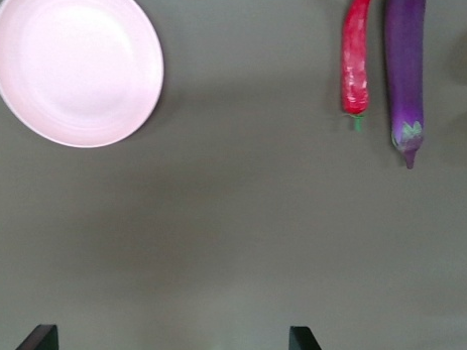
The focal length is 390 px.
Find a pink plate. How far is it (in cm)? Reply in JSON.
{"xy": [77, 55], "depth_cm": 46.4}
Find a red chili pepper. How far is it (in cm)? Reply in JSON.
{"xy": [354, 30], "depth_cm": 45.1}
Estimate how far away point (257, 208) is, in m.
0.560
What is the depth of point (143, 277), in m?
0.603
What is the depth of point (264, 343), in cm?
66.0
